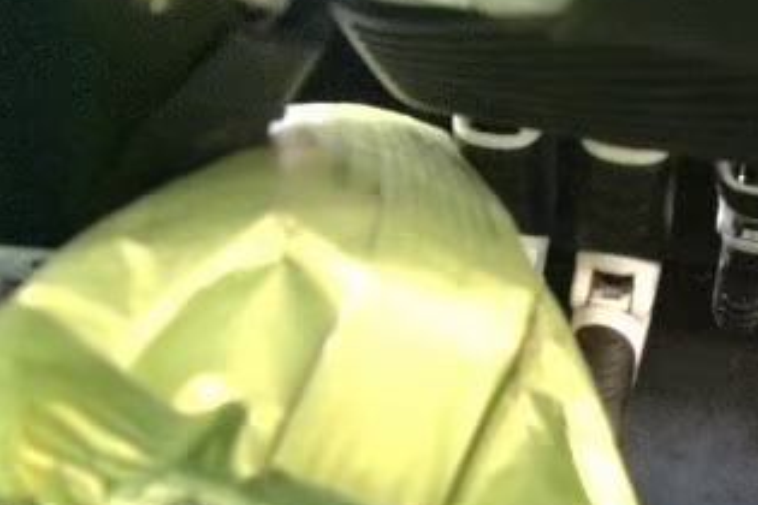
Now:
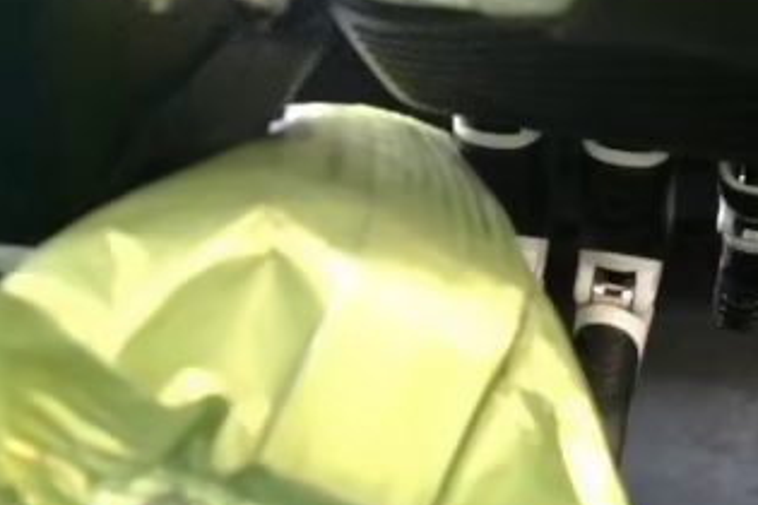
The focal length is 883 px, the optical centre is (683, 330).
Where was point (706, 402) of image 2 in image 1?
[669, 417]
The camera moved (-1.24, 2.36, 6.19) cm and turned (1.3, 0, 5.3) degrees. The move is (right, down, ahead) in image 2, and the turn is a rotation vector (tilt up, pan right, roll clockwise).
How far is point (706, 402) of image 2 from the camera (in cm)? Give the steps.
In image 1: (669, 417)
Lens distortion: small
With the camera's turn undone = (669, 417) rotated by (-1.3, 0, -5.3) degrees = (678, 438)
Disparity in y = 438 - 402 = 36 px
Pixels from centre = 438 - 330 = 108 px
Depth = (focal length * move down - pixels from centre * move ahead) / disparity = (883 * 2.36 - 108 * 6.19) / 36 = (2083.88 - 668.52) / 36 = 1415.36 / 36 = 39.3 cm
